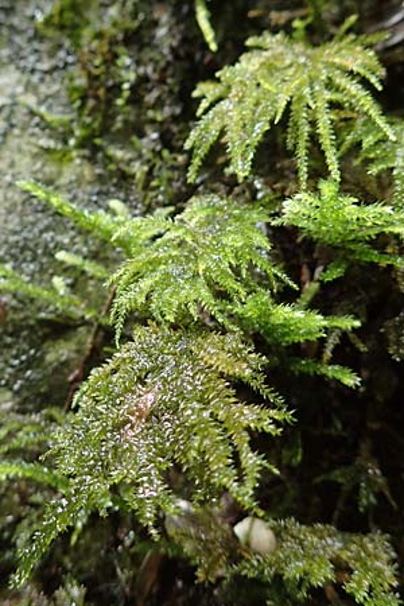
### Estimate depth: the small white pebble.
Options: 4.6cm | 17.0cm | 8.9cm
8.9cm

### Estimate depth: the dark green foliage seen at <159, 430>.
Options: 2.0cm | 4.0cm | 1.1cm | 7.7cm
7.7cm

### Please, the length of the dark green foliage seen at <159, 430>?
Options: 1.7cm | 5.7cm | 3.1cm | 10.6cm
3.1cm

